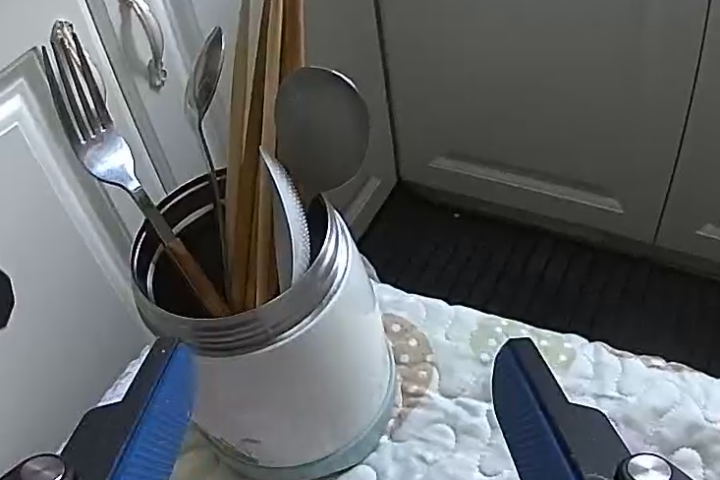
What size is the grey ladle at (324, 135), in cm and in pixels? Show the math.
Real span: about 4.3 cm
Endpoints: (289, 74), (350, 179)
Span in pixels = sqrt((350 - 289)^2 + (179 - 74)^2) = 121 px
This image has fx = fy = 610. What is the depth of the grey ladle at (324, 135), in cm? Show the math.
Depth = focal length * real span / span in pixels = 610 * 4.3 / 121 = 21.7 cm
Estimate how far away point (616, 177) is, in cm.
84.1
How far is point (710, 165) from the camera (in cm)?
73.4
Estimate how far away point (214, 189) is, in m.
0.254
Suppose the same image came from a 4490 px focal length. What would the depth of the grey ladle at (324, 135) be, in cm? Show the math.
Depth = focal length * real span / span in pixels = 4490 * 4.3 / 121 = 159.6 cm
